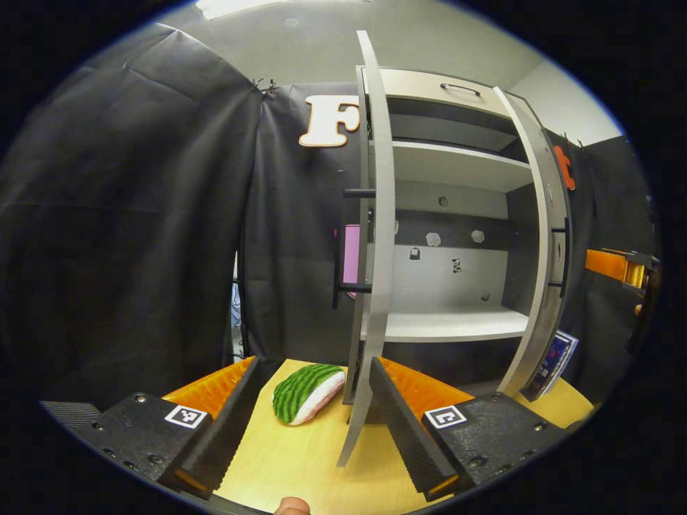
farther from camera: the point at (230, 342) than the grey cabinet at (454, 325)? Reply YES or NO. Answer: YES
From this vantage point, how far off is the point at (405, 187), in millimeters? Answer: The depth is 661 mm.
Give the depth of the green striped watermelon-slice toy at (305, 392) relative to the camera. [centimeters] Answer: Close to 46.3 cm.
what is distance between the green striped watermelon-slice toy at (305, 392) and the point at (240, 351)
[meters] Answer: They're about 0.450 m apart.
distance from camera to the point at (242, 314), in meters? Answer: I'd say 0.746 m.
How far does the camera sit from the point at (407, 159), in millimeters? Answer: I'd estimate 495 mm.
